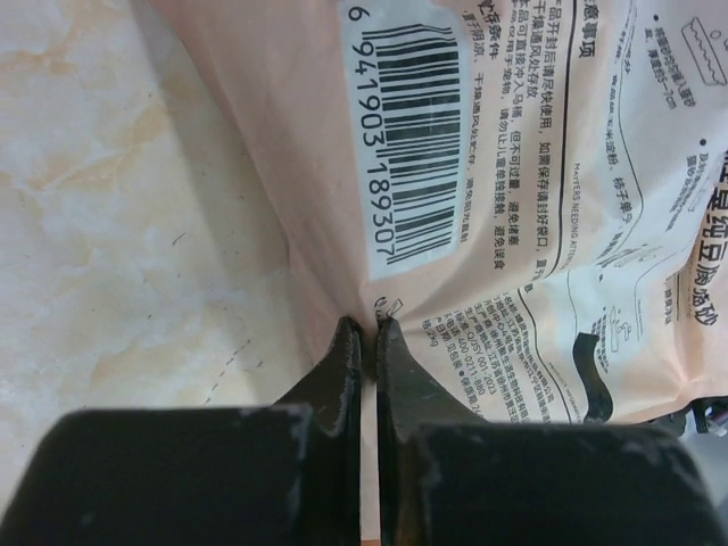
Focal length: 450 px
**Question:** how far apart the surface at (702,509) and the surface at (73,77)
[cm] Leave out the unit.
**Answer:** 17.2

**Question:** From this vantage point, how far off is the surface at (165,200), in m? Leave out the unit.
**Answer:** 0.156

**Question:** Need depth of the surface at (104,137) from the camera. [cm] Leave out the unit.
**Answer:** 14.2

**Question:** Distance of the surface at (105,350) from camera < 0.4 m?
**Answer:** Yes.

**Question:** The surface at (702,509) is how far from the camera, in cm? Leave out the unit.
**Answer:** 3.0

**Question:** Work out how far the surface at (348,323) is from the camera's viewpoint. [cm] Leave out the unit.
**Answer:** 13.8

